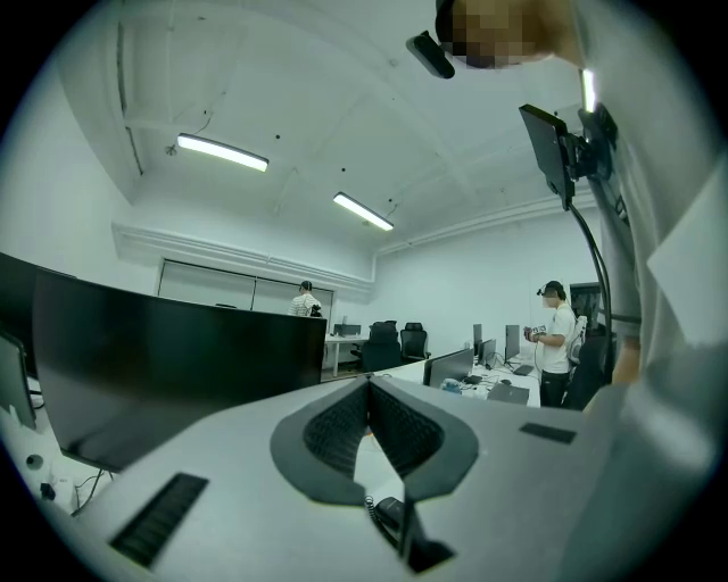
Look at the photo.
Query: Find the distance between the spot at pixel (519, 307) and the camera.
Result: In camera coordinates, the spot at pixel (519, 307) has a depth of 7.3 ft.
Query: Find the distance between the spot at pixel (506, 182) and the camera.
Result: In camera coordinates, the spot at pixel (506, 182) has a depth of 7.0 ft.
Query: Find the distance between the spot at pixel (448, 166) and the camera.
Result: In camera coordinates, the spot at pixel (448, 166) has a depth of 6.8 ft.
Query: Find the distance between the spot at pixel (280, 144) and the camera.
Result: In camera coordinates, the spot at pixel (280, 144) has a depth of 6.3 ft.
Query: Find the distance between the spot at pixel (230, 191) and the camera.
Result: In camera coordinates, the spot at pixel (230, 191) has a depth of 8.7 ft.
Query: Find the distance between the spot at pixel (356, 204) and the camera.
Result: In camera coordinates, the spot at pixel (356, 204) has a depth of 8.1 ft.
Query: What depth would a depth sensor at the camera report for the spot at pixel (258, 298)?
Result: The depth of the spot at pixel (258, 298) is 10.6 ft.
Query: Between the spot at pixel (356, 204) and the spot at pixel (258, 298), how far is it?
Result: Taking depth into account, the spot at pixel (258, 298) and the spot at pixel (356, 204) are 8.7 ft apart.
